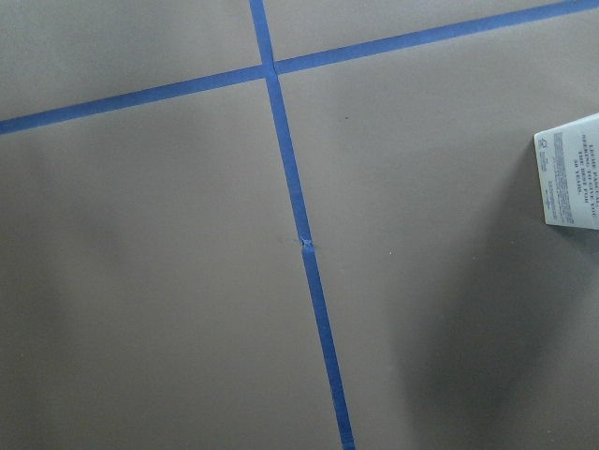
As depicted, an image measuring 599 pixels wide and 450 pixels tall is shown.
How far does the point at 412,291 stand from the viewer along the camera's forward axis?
33.7cm

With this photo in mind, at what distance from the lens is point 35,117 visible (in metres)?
0.328

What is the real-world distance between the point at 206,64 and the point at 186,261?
0.149 m

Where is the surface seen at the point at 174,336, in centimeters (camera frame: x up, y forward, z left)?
(-8.4, 33.9, 9.8)

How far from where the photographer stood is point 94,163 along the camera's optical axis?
33.0 centimetres

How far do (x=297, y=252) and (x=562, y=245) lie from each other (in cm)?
20.5

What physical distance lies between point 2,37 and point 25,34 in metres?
0.018

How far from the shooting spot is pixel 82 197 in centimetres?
33.2

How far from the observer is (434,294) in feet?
1.107

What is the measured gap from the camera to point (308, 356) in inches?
13.41

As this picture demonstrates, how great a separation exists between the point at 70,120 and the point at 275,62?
0.160 meters

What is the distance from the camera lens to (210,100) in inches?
12.87

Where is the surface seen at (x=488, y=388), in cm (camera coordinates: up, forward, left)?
(-12.7, 34.2, -14.8)

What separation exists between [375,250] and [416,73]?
13.6 centimetres

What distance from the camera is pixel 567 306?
1.109 feet

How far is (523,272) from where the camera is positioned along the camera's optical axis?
336 millimetres

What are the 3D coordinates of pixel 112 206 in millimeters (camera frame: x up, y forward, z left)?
(16, 332, 143)

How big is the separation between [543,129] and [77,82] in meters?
0.353
